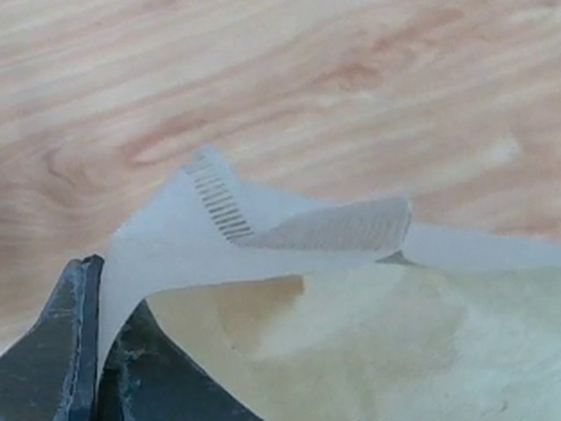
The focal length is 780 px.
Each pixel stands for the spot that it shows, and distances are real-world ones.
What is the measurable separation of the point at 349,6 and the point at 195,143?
120 millimetres

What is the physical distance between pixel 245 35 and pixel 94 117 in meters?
0.10

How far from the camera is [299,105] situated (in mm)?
444

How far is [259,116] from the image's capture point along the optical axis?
439 mm

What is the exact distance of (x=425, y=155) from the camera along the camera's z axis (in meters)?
0.45

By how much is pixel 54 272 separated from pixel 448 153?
0.738 ft

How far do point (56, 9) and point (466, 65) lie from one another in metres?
0.23

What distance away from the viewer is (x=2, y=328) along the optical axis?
0.39 metres

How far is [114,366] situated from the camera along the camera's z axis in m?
0.09

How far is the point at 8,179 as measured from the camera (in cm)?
40.6

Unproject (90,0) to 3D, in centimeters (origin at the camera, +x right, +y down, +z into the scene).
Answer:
(-10.8, -12.0, 43.2)

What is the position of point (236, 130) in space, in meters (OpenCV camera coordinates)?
(-0.025, -0.044, 0.436)

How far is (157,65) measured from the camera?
0.43 m

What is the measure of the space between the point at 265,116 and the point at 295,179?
39 millimetres

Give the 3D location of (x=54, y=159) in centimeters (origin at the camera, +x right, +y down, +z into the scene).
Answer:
(-12.3, -2.8, 41.3)

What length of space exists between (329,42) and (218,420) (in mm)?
394

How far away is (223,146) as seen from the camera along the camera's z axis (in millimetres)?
433

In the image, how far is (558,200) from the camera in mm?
462
